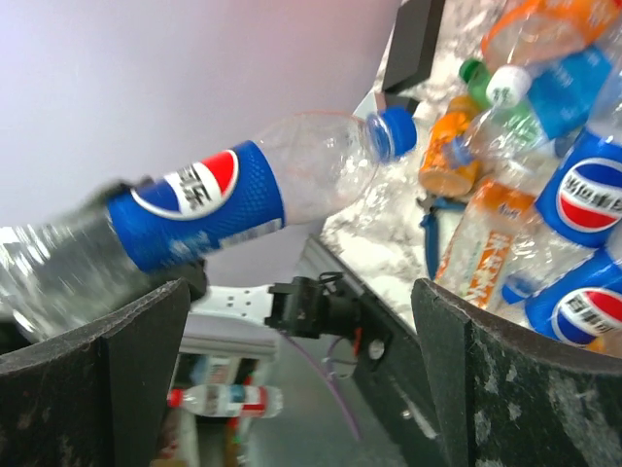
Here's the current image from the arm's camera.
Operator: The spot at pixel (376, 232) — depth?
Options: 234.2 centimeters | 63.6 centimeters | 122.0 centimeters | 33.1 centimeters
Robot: 63.6 centimeters
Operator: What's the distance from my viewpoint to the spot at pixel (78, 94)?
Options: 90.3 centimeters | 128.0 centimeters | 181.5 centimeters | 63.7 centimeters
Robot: 63.7 centimeters
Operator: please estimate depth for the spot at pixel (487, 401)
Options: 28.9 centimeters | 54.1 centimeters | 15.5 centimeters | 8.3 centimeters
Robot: 8.3 centimeters
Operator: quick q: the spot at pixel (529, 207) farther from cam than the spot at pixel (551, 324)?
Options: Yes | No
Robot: Yes
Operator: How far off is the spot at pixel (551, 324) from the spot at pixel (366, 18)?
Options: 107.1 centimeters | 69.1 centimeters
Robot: 69.1 centimeters
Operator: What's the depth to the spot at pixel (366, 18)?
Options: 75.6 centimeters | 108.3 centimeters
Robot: 75.6 centimeters
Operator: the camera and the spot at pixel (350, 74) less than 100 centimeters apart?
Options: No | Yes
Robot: Yes
